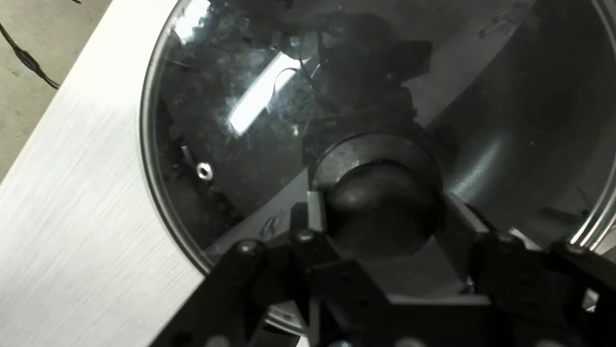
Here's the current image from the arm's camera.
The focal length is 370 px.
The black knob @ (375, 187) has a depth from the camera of 15.2 centimeters.
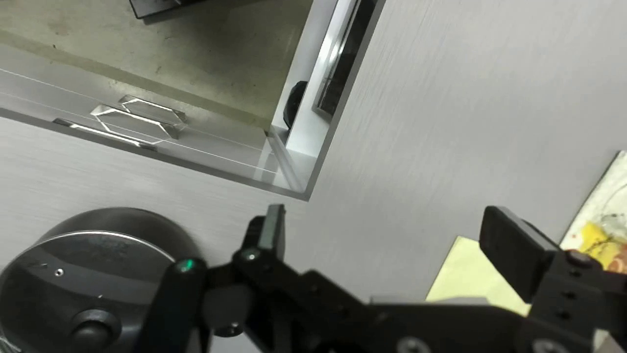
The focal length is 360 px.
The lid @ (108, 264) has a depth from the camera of 45.2 centimeters.
